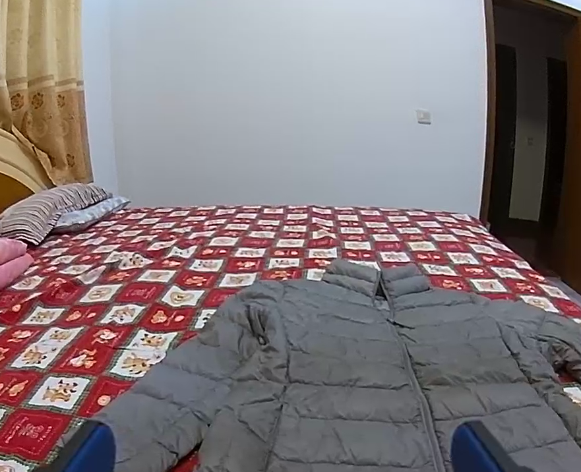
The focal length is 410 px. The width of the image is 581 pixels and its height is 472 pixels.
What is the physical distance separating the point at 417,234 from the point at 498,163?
10.901 feet

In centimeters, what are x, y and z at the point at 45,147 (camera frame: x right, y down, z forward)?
(-120.4, -49.3, 174.3)

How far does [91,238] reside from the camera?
1292 mm

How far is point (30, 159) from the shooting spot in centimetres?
162.3

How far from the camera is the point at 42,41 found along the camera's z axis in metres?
1.58

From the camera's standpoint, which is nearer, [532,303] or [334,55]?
[532,303]

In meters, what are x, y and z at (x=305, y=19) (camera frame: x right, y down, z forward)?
(0.104, -1.406, 2.348)

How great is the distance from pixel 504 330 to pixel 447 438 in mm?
281

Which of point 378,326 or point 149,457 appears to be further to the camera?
point 378,326

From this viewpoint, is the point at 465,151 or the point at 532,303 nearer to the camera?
the point at 532,303

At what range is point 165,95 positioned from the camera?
2.51 m

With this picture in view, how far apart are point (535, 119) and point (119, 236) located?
442.9 cm

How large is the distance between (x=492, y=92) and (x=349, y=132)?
1030 millimetres

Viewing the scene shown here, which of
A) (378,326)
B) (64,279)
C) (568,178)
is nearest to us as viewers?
(378,326)

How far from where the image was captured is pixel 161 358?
549 millimetres

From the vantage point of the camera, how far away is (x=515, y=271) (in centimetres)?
96.7

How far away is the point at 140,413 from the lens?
1.389 feet

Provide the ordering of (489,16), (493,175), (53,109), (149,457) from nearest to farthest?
(149,457), (53,109), (489,16), (493,175)

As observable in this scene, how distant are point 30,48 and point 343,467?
7.057ft

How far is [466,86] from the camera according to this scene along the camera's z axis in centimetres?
238.1

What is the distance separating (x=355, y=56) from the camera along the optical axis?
7.840ft

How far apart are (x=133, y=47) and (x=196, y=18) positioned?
468 mm

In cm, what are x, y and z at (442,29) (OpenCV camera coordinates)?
(98.5, -139.6, 229.9)
